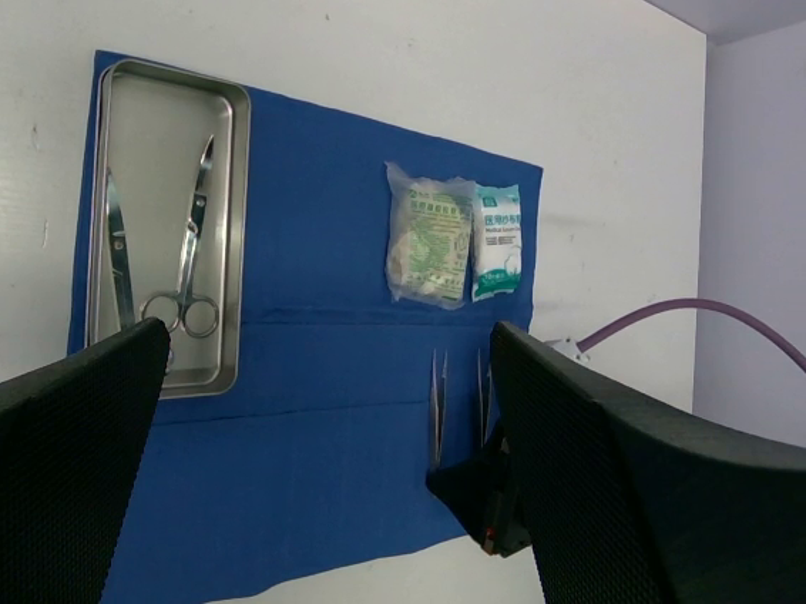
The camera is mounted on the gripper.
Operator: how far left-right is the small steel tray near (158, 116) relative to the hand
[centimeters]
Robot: 11.9 to the left
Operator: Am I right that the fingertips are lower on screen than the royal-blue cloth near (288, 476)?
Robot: no
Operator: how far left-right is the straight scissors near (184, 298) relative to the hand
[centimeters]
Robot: 10.4 to the left
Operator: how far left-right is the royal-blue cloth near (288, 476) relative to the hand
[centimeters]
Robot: 4.0 to the left
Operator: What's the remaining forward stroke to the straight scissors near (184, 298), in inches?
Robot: 5.3
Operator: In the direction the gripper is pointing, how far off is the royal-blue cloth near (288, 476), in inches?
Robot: 2.4
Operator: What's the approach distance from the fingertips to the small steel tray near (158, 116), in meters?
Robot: 0.219
